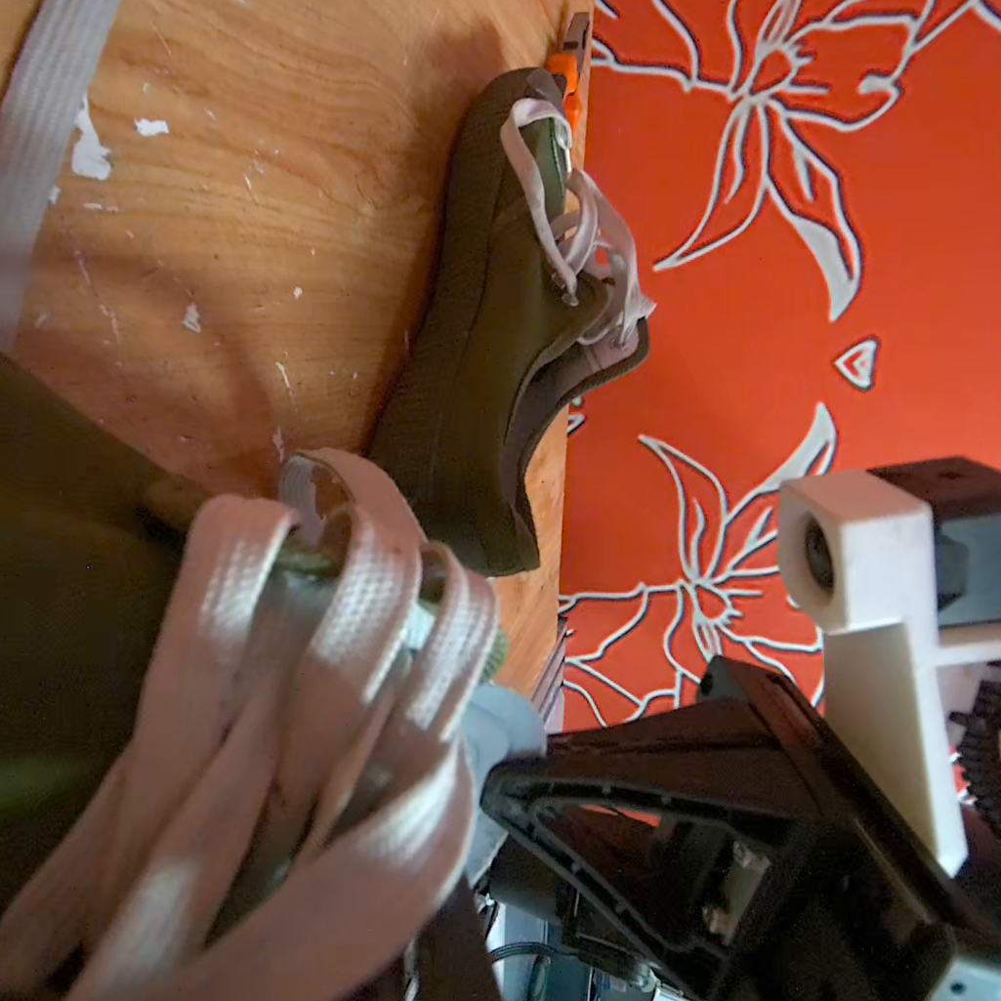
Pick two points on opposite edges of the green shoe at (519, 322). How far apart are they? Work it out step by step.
Physical size ≈ 10.4 cm
Edges: (433, 298), (643, 358)
Size in the image = sqrt((643 - 433)^2 + (358 - 298)^2) = 218 px
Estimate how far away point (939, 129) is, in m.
0.562
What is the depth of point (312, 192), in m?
0.222
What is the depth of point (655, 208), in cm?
66.7
